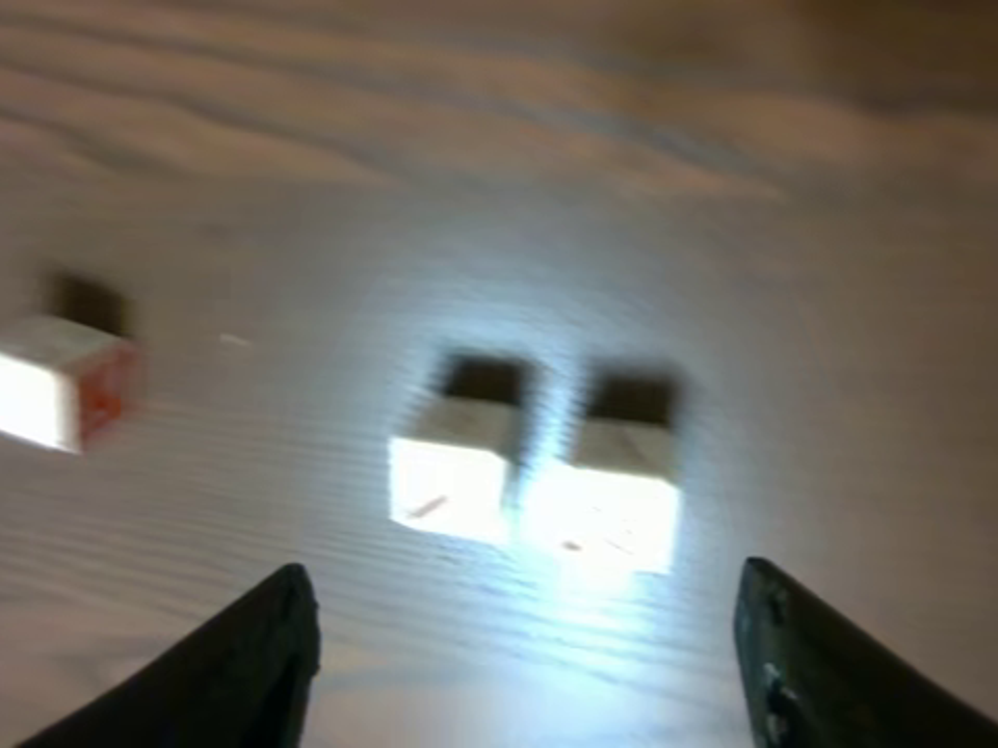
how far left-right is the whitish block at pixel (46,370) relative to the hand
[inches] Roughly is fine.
Estimate: 6 inches left.
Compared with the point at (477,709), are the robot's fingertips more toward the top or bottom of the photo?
The robot's fingertips are nearer the top of the photo than the point at (477,709).
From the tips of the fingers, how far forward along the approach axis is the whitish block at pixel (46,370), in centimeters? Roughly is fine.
Roughly 11 centimeters.
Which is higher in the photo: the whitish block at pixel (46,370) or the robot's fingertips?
The whitish block at pixel (46,370) is higher in the photo.
